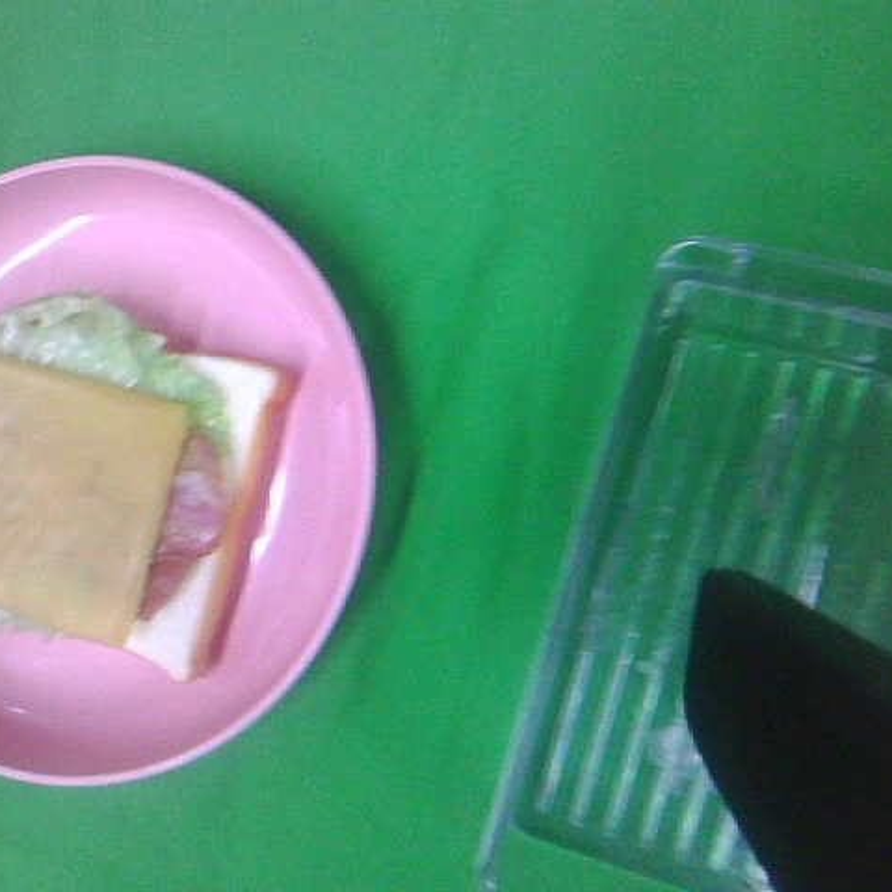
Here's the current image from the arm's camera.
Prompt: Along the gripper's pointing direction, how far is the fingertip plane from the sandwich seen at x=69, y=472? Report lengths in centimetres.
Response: 18.5 cm.

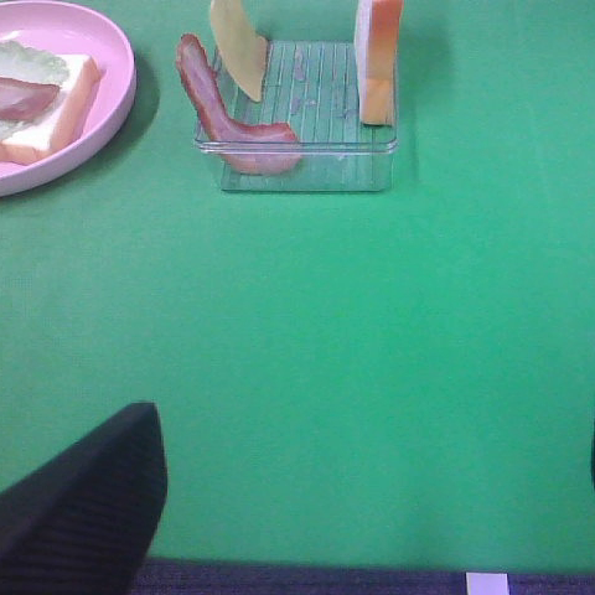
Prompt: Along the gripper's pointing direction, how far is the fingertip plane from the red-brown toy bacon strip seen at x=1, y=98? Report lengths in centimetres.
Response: 36.9 cm.

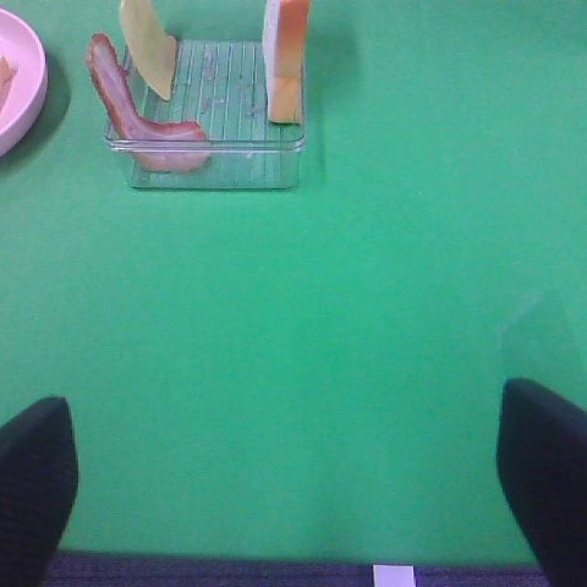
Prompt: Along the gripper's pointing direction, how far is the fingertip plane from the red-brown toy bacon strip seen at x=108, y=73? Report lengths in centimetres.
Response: 32.2 cm.

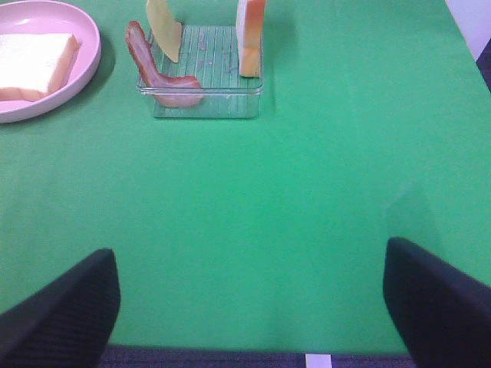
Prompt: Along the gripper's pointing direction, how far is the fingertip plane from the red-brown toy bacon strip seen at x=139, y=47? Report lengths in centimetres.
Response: 32.2 cm.

